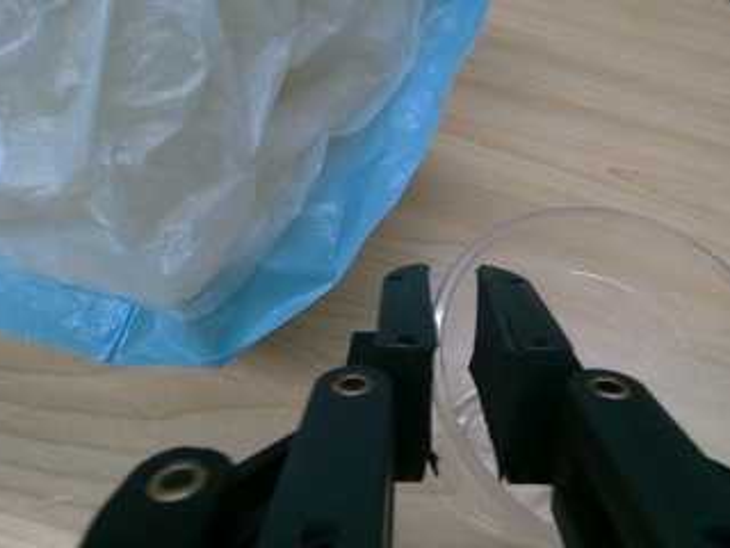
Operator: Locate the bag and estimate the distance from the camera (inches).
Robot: (158, 138), 3 inches
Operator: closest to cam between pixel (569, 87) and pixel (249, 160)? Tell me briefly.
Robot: Between pixel (569, 87) and pixel (249, 160), the one closer to the camera is pixel (249, 160).
